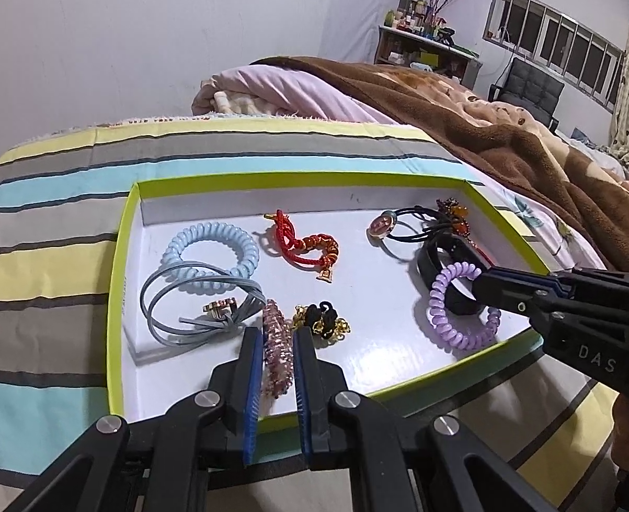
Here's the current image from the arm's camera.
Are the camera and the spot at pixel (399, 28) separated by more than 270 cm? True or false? False
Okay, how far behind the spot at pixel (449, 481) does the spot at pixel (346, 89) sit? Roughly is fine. 54 cm
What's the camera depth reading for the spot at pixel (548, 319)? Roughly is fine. 12 cm
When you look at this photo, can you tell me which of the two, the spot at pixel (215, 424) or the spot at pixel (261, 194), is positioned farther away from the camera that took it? The spot at pixel (261, 194)
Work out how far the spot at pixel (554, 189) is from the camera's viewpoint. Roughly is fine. 53 cm
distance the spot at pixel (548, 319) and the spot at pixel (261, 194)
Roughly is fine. 19 cm
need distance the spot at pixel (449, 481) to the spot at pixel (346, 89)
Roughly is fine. 66 cm
